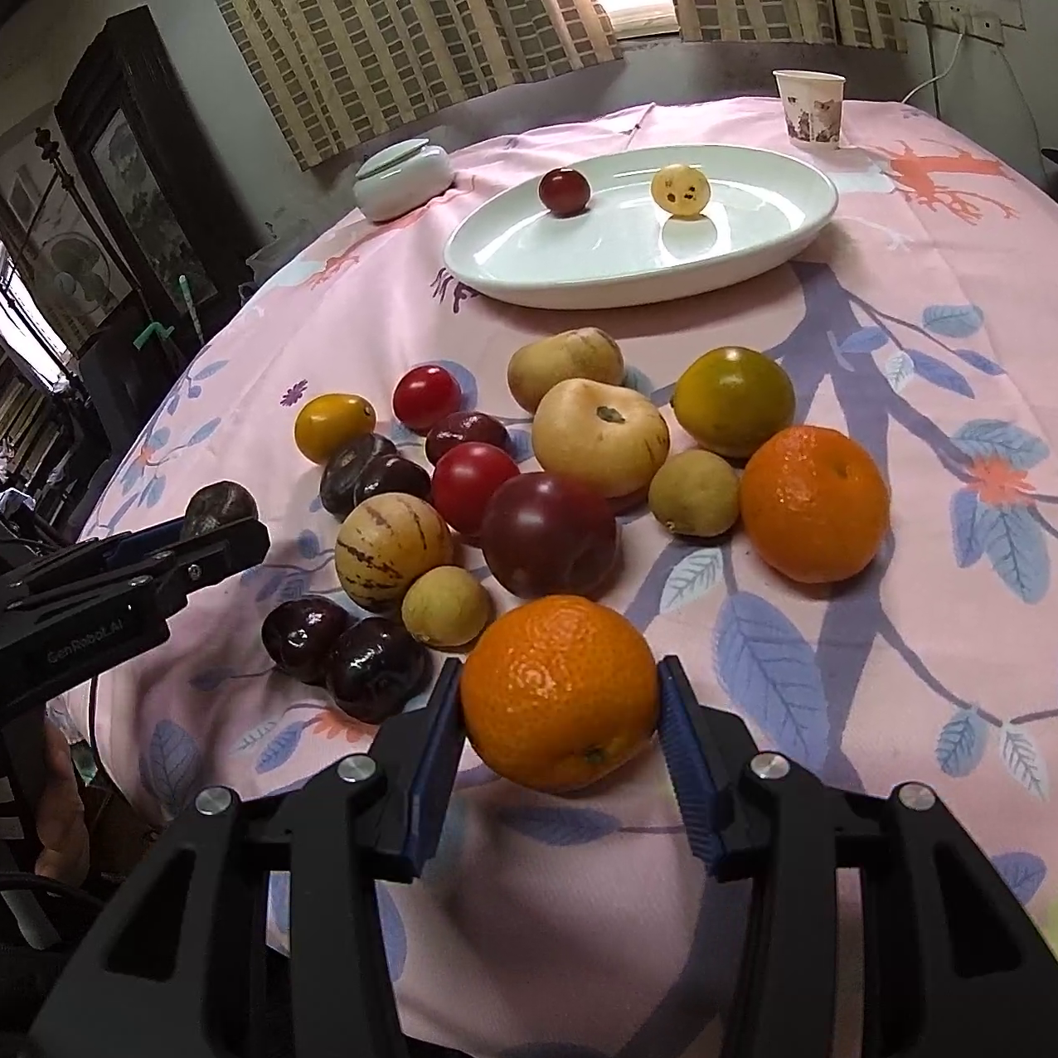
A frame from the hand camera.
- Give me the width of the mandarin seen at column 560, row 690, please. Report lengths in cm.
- 4.2 cm.
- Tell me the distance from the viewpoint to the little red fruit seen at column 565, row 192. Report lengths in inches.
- 12.4 in.
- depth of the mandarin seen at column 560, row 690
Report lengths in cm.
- 9.6 cm.
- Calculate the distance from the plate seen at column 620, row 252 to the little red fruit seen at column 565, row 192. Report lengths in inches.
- 3.8 in.
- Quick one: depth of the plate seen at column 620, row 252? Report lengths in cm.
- 27.6 cm.
